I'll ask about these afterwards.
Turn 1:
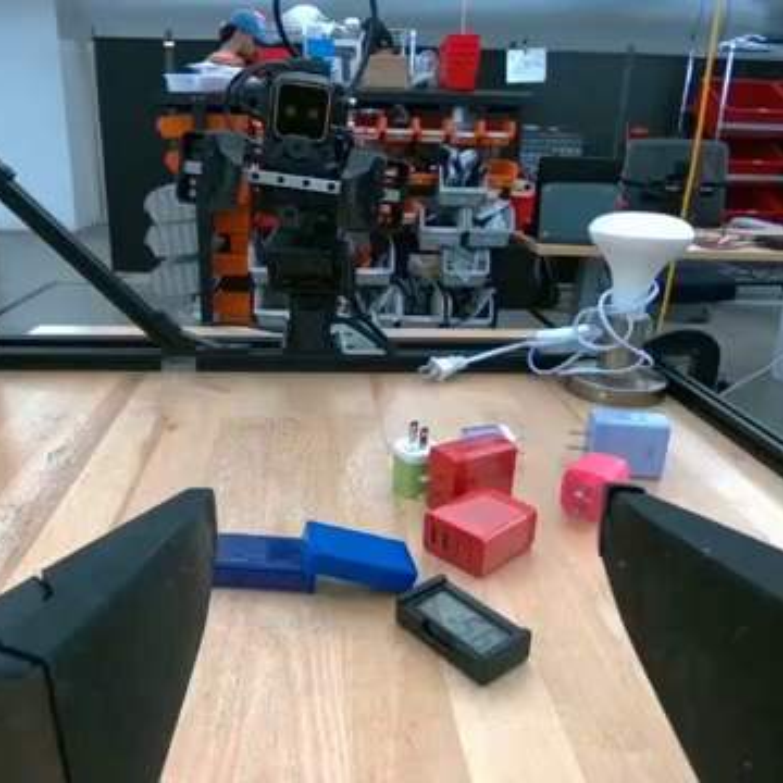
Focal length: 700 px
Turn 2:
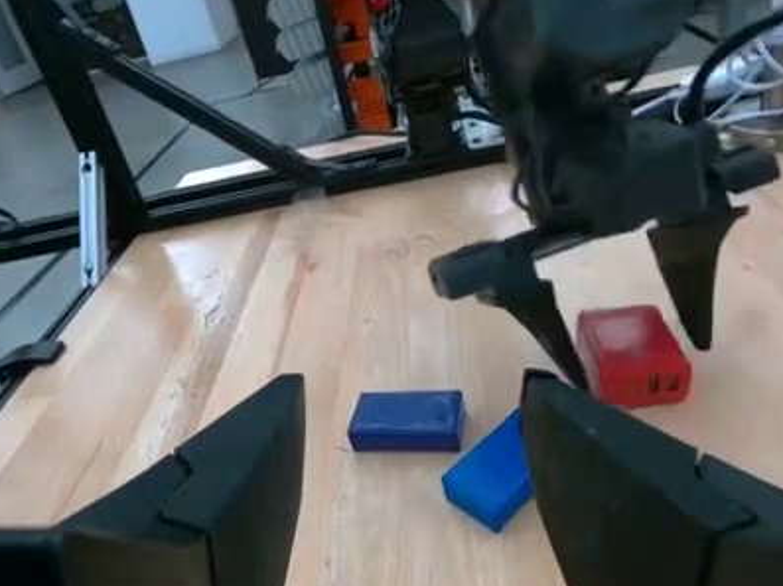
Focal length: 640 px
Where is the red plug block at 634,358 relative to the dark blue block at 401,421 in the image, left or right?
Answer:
right
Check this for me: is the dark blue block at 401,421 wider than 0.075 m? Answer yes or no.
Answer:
no
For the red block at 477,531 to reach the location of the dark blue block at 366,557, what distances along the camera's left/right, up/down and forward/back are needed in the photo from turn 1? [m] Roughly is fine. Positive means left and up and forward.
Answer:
(0.07, -0.01, -0.02)
